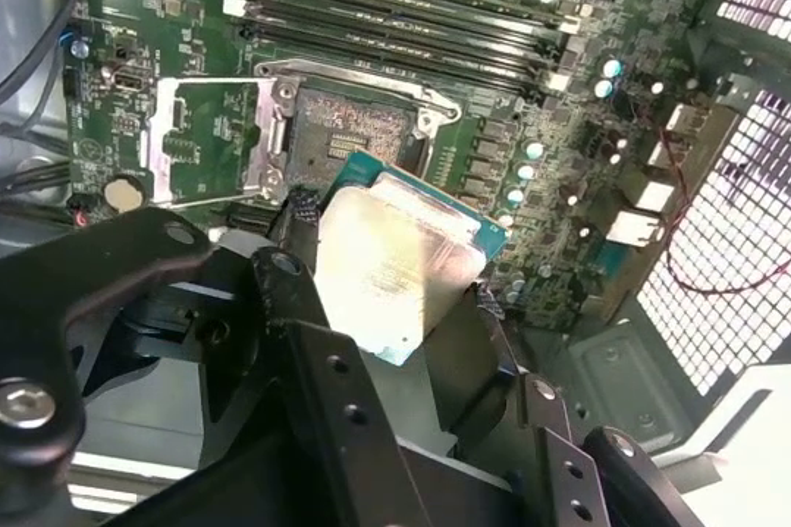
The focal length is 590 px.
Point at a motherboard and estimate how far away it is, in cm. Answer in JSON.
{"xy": [228, 77], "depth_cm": 28.1}
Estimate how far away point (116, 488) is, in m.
0.228
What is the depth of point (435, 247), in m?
0.141
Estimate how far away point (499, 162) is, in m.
0.303
